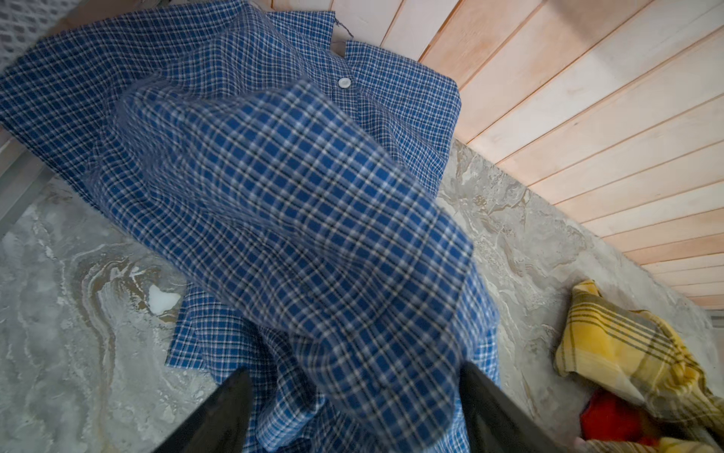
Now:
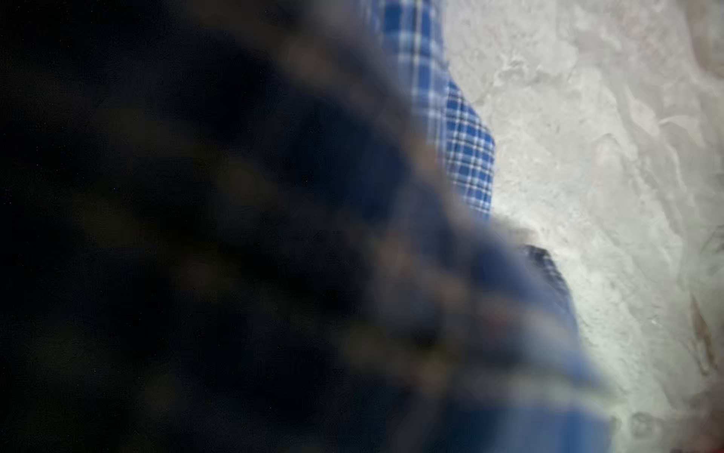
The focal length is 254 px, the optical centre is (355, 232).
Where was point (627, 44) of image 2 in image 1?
[483, 259]
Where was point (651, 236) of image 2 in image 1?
[500, 339]
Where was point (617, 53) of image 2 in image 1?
[480, 262]
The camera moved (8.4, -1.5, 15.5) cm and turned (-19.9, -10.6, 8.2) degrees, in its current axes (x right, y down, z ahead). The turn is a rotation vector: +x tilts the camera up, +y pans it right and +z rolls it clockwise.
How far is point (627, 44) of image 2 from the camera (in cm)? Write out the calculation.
In image 1: (483, 259)
Lens distortion: small, but non-square pixels can throw off triangulation
Depth by eye: about 12.6 cm
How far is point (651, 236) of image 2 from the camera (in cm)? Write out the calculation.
In image 1: (500, 339)
Lens distortion: small
Corrected for the turn = (500, 339) rotated by (19.9, 10.6, -8.2) degrees = (566, 227)
Shift in x = 566 - 651 = -85 px
Pixels from centre = 566 - 355 = 211 px
Depth = (focal length * move right - pixels from centre * move ahead) / shift = (254 * 8.4 - 211 * 15.5) / (-85) = (2133.6 - 3270.5) / (-85) = -1136.9 / (-85) = 13.4 cm
